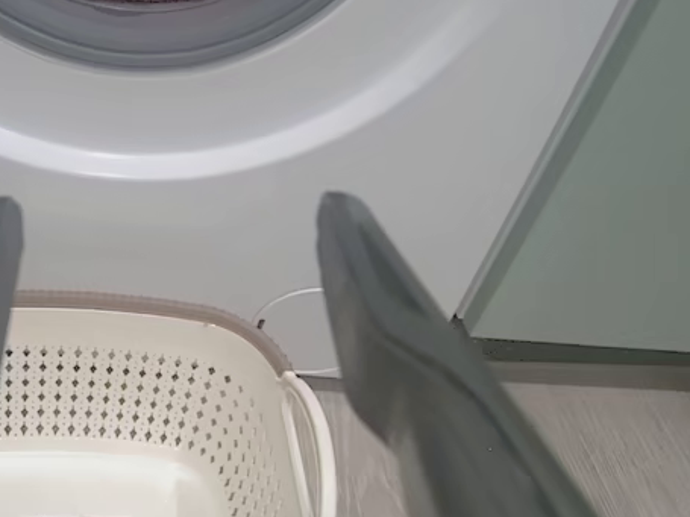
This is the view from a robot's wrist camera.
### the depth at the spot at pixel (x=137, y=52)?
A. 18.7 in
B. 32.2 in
A.

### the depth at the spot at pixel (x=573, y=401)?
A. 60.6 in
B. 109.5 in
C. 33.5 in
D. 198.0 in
C.

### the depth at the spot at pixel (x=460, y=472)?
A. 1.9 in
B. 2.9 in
B.

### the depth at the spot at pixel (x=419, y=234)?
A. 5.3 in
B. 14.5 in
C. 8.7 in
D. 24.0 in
D.

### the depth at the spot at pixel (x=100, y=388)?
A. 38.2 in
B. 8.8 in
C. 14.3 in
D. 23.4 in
D.

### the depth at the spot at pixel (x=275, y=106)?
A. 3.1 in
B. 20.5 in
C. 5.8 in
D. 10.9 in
B.

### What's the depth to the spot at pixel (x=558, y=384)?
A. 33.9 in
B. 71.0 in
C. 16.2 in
A.

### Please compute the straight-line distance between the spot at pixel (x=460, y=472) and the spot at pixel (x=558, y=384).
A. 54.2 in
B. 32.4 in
B.

